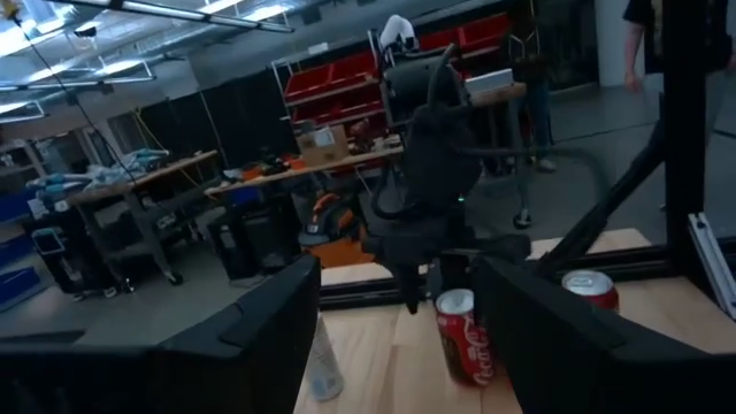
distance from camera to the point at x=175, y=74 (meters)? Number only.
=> 4.85
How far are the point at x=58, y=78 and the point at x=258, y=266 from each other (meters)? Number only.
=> 4.08
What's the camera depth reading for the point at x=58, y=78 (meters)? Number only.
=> 4.70
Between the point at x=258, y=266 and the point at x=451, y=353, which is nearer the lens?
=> point at x=451, y=353
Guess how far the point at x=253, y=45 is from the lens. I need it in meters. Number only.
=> 4.79
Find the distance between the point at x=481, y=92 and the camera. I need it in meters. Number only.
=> 2.35
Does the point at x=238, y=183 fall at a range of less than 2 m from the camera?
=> No
